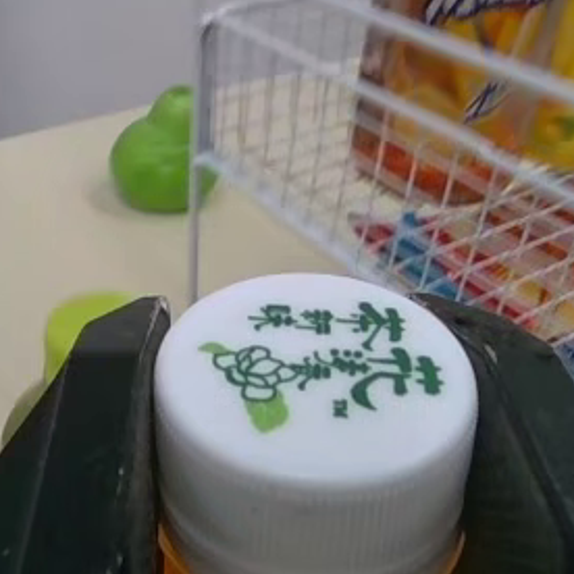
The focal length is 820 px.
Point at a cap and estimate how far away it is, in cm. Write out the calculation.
Position in the image: (319, 396)
Endpoints: (157, 446), (471, 446)
Size in pixels = 471 - 157 = 314 px
True size: about 2.8 cm
Depth = focal length * true size / size in pixels = 820 * 2.8 / 314 = 7.3 cm
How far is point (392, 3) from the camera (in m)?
0.270
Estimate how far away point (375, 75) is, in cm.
28.4
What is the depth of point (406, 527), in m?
0.070
